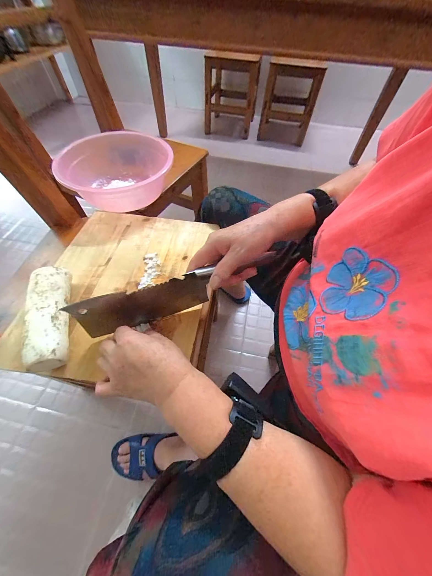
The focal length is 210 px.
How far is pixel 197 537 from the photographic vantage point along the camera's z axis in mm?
205

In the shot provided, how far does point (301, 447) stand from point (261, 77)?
2.282 metres

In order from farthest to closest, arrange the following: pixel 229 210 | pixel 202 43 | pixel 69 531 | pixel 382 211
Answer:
pixel 202 43, pixel 69 531, pixel 229 210, pixel 382 211

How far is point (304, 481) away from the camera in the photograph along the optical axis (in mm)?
189

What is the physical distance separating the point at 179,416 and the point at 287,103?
2.222 m

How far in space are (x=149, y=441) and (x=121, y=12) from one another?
145.2cm

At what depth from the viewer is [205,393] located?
9.02 inches

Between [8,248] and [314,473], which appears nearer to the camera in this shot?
[314,473]

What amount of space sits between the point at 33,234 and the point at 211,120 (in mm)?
1511

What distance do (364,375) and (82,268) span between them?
1.498 feet

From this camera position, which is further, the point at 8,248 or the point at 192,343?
the point at 8,248

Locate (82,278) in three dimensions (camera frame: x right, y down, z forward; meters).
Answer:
(-0.250, -0.018, 0.401)

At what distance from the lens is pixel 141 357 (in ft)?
0.806

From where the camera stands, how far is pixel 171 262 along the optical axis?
1.400ft

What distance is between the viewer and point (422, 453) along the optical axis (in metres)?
0.116

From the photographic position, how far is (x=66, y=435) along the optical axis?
2.013ft

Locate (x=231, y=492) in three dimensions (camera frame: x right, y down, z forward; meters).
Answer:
(0.015, 0.189, 0.198)

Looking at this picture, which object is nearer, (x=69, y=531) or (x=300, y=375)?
(x=300, y=375)

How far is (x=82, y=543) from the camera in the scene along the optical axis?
499 millimetres

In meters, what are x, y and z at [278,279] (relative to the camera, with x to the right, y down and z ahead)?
(0.131, -0.018, 0.451)

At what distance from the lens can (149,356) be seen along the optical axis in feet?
0.808

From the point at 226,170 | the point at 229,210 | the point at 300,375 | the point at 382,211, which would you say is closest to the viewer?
the point at 382,211

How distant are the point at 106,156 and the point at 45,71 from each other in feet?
6.868
